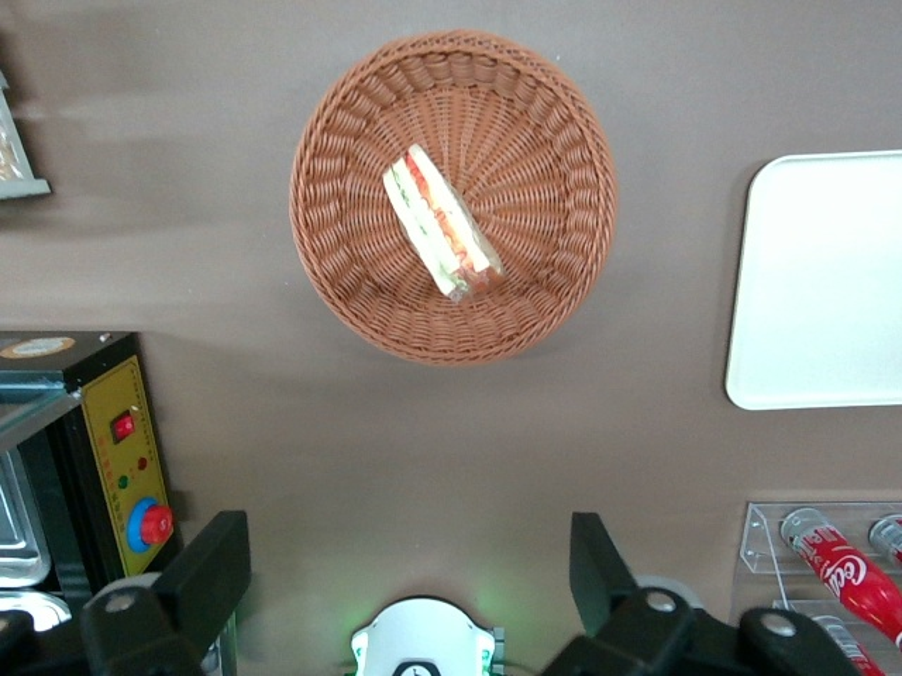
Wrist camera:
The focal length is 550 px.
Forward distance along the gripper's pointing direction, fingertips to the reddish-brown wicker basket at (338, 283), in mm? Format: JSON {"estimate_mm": 384}
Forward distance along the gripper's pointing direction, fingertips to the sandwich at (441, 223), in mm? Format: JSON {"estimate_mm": 315}
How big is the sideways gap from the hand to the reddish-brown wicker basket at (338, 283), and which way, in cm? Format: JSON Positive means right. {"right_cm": -9.9}
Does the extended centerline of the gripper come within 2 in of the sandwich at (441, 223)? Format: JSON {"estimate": false}
